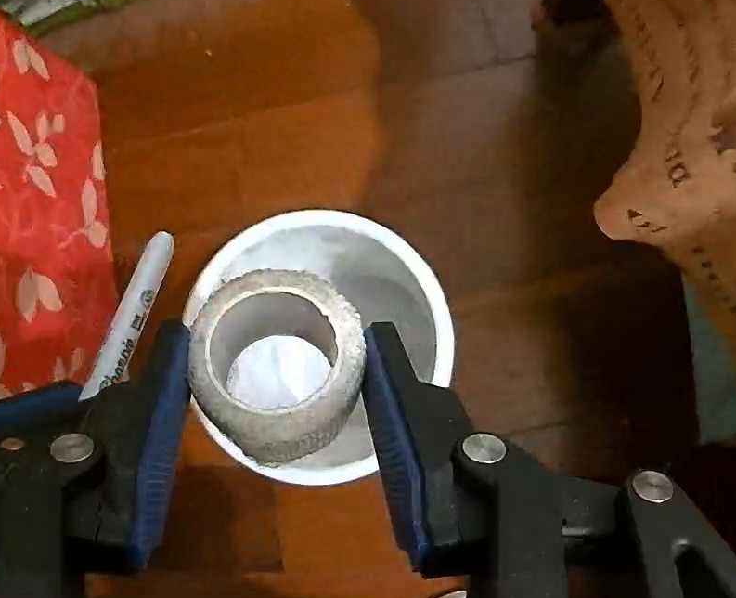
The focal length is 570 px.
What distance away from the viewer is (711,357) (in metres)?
0.475

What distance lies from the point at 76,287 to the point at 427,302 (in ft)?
1.142

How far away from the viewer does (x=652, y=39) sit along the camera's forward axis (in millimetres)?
256

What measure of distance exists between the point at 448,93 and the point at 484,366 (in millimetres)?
279

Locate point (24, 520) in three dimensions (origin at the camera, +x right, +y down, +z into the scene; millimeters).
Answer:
(-42, 31, 61)

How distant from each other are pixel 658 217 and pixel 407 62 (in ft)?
1.434

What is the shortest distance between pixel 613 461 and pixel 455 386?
0.182 meters

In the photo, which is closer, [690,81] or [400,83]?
[690,81]

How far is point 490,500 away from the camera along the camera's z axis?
0.078m

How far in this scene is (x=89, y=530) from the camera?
0.218 ft

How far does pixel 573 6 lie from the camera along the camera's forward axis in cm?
49.8

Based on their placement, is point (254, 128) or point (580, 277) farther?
point (254, 128)

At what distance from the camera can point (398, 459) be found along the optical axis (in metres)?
0.088

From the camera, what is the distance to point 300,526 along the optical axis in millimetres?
550

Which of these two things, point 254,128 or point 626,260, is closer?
point 626,260

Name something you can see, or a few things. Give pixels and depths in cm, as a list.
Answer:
- tape roll (279, 422): 11.1 cm
- wooden floor (287, 106): 58.9 cm

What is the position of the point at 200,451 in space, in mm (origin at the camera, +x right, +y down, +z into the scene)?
(-168, 165, 570)

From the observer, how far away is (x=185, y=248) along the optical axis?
58.9 centimetres
